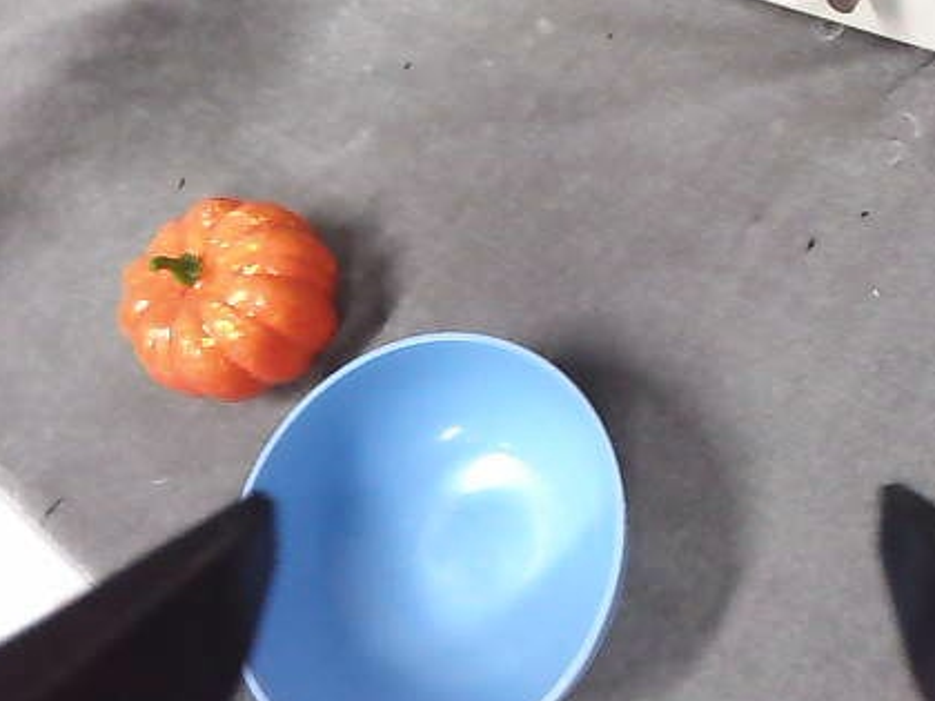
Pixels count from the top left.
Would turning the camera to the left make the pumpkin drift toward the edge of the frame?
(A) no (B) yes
(A) no
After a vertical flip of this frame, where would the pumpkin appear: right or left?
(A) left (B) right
(A) left
